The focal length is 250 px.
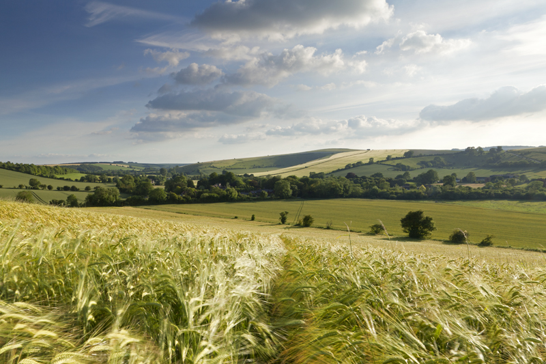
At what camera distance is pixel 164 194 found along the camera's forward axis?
78.7m

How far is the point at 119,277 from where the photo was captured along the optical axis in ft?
9.74

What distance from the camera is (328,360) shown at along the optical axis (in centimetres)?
231

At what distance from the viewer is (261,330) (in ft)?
8.96

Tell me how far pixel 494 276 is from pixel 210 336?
20.6 feet

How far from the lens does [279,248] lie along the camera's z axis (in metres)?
7.95

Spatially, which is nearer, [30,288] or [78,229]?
[30,288]

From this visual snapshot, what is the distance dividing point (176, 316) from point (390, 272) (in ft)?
10.9

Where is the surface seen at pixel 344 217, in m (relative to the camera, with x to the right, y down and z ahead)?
(18.22, 9.06, 64.94)

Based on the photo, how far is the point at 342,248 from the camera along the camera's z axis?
25.5 ft

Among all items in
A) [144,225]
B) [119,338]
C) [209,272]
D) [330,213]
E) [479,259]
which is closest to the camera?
[119,338]

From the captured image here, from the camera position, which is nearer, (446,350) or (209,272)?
(446,350)

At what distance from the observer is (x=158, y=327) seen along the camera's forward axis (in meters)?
2.33

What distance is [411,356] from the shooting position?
1.95 m

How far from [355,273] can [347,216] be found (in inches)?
2566

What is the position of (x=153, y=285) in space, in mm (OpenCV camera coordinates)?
(-1373, 1196, 2932)

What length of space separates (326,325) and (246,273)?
1.46 meters

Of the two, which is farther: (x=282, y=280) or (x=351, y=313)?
(x=282, y=280)

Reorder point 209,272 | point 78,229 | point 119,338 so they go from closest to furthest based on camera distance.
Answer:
1. point 119,338
2. point 209,272
3. point 78,229

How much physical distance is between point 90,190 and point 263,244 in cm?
9006

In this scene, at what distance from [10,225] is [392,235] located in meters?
52.7

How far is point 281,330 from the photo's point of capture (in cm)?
309

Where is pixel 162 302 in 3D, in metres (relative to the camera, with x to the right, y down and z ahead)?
(-1.17, 1.27, 2.69)
